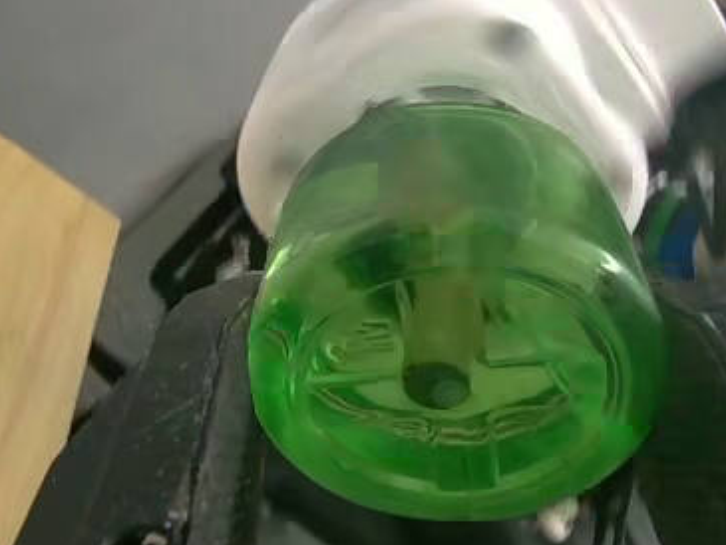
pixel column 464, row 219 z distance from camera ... 70 millimetres
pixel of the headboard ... No headboard in this image
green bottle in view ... Yes
